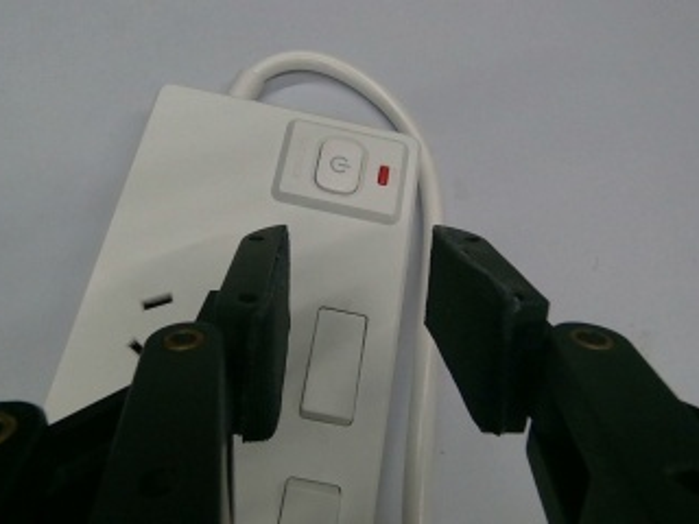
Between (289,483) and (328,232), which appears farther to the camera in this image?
(328,232)

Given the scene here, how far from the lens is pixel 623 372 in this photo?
0.222 ft

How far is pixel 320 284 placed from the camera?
132mm

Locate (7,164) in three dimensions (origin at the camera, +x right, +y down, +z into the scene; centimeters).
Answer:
(-11.6, -3.3, 15.5)

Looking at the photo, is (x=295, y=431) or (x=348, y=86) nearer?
(x=295, y=431)

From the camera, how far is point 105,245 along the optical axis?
127 millimetres

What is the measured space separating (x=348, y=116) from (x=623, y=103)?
117mm

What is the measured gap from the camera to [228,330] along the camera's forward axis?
7.8 centimetres

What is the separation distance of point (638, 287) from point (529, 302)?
0.404ft

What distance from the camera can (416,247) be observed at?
0.530 ft

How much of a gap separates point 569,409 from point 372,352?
0.218 feet

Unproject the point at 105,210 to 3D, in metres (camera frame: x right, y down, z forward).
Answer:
(-0.082, -0.017, 0.155)

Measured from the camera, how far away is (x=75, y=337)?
119mm

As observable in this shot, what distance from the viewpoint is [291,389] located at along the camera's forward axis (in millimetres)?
122

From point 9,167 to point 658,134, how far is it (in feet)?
0.808

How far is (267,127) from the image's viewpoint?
14.6cm

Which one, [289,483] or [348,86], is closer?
[289,483]
